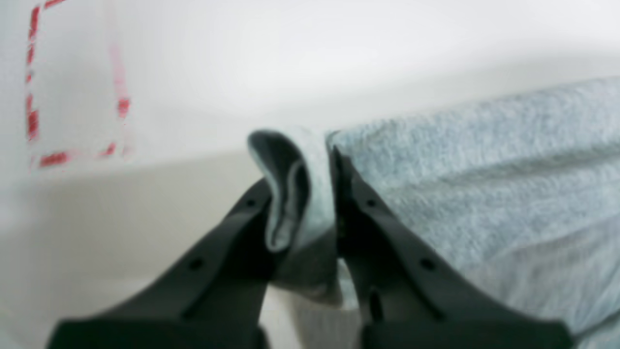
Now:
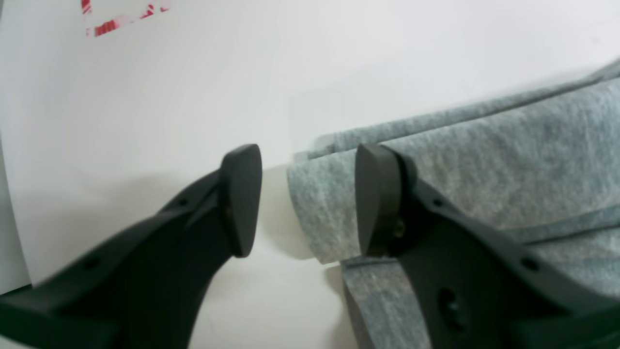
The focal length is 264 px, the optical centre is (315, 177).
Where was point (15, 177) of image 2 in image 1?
out of view
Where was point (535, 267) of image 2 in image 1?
on the gripper
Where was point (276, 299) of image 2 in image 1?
out of view
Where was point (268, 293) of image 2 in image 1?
out of view
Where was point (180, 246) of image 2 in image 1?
on the gripper
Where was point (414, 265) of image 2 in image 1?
on the gripper
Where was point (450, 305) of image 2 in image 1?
on the gripper
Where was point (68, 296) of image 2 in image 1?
on the gripper
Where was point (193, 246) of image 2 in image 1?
on the gripper
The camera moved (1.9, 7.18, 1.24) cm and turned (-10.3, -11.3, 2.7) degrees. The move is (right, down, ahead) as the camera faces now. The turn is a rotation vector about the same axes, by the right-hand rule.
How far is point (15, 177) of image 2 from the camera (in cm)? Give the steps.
Same point in image 1: out of view, so can't triangulate
Depth ~ 25.3 cm
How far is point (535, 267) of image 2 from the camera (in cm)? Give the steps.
Same point in image 1: it moves with the camera, so can't triangulate
Depth ~ 5.5 cm
